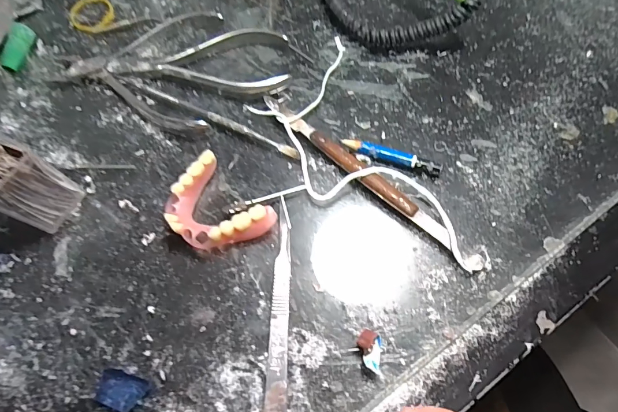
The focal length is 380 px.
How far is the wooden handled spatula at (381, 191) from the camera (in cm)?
24.3
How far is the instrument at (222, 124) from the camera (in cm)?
25.6
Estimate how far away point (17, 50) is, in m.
0.261
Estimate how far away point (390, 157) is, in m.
0.245
